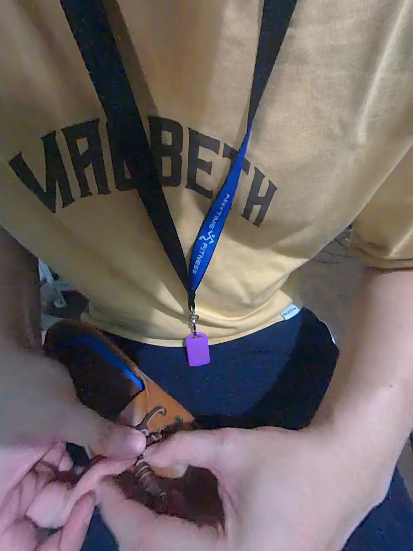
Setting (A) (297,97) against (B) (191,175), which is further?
(B) (191,175)

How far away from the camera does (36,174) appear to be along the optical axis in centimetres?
15.9

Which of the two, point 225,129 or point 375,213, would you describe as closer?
point 225,129

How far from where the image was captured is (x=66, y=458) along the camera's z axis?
0.631 feet

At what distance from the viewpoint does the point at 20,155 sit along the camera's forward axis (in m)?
0.151

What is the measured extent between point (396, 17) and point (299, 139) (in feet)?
0.211

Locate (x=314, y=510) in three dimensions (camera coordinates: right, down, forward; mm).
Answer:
(61, 132, 126)

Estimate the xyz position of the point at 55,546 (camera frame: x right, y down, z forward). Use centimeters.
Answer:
(-8.9, 16.0, 13.3)

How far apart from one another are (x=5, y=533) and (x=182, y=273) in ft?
0.647

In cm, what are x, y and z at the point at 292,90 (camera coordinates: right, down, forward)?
(5.3, -11.3, 13.7)

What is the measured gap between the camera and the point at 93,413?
17.0cm

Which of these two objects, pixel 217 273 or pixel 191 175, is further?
pixel 217 273

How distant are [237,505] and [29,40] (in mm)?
273

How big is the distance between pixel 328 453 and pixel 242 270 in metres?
0.173

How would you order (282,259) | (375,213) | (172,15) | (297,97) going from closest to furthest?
(172,15)
(297,97)
(375,213)
(282,259)

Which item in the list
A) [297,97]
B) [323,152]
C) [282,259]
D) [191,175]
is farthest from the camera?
[282,259]

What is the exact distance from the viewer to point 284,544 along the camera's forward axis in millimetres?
111

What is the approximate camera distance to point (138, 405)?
20.8 cm

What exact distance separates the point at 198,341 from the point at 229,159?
0.211 m

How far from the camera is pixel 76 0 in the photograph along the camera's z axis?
11.1 centimetres

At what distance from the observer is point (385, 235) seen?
0.216 m

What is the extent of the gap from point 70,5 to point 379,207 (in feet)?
0.844

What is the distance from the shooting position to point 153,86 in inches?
5.59
